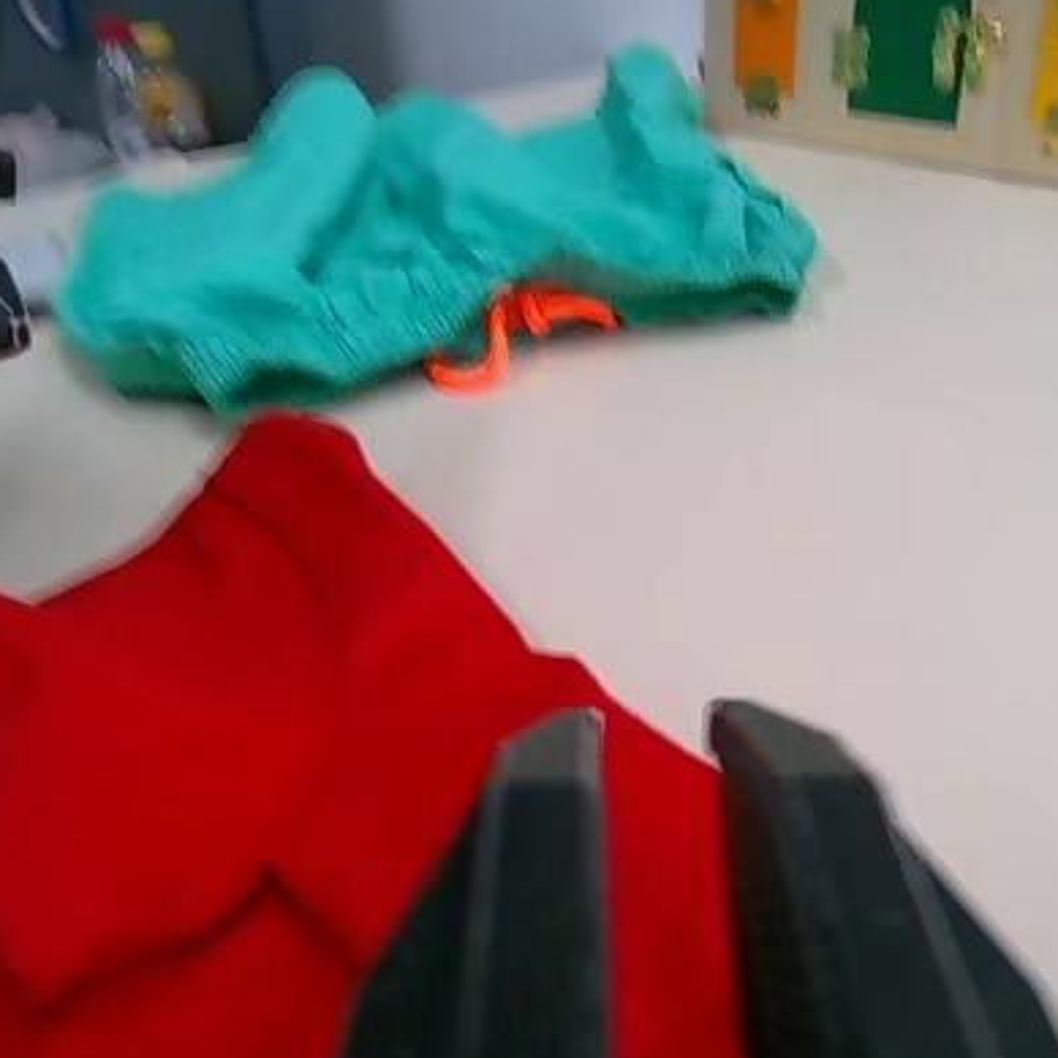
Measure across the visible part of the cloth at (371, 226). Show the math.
Physical size ≈ 28.9 cm
Edge pixels: (66, 286), (723, 158)
Apparent size = √((723 − 66)² + (286 − 158)²) = 669 px
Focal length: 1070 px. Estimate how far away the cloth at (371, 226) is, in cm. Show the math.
Depth = focal length × physical size / apparent size = 1070 × 28.9 / 669 = 46.2 cm
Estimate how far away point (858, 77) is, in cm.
60.1
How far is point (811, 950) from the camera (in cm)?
6.6
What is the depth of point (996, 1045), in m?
0.061
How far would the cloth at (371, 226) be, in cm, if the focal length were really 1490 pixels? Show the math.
Depth = focal length × physical size / apparent size = 1490 × 28.9 / 669 = 64.4 cm
